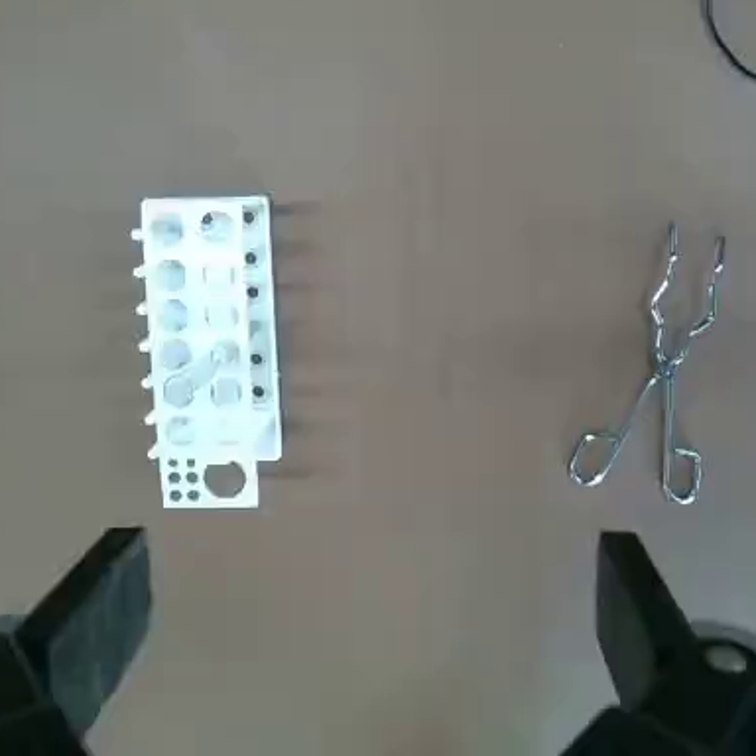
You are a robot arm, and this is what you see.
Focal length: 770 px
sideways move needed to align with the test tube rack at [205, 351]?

Left by 14.9 cm.

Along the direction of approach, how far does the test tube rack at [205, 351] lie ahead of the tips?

~37.9 cm.

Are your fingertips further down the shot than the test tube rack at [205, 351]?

Yes.

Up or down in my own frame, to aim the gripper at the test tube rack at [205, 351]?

Down.

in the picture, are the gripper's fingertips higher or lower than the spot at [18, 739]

Higher.

